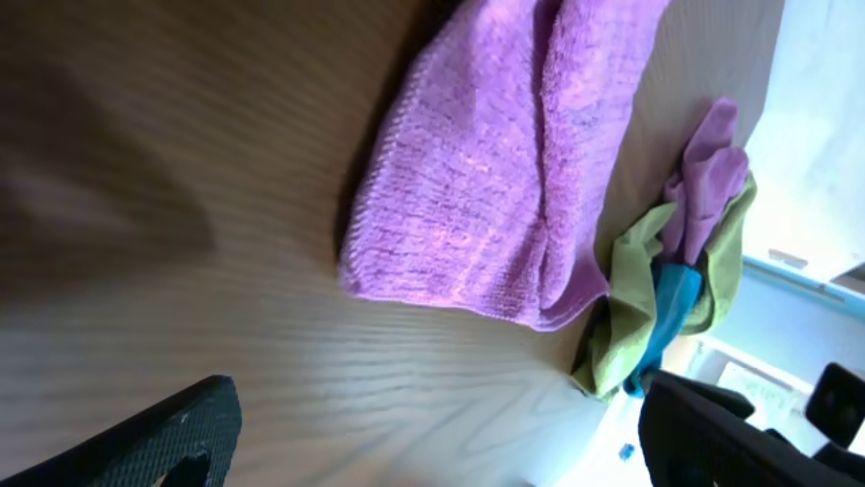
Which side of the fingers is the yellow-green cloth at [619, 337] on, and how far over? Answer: From here, 7.0 in right.
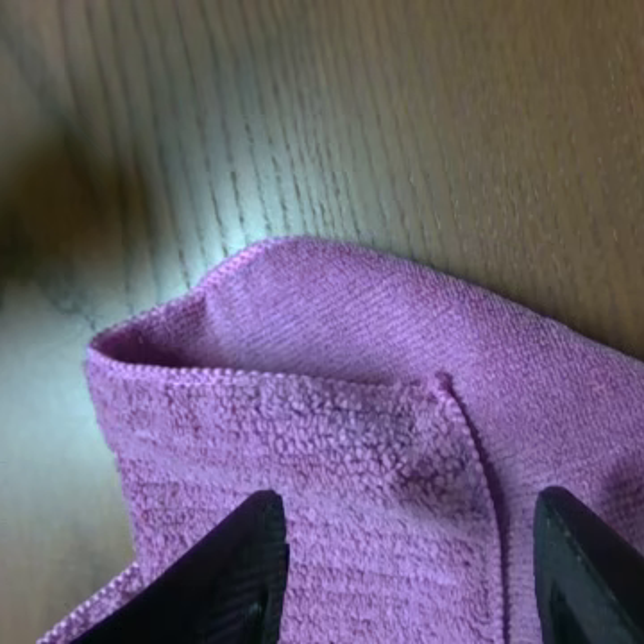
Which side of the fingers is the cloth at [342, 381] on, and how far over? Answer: From here, 0.6 in left.
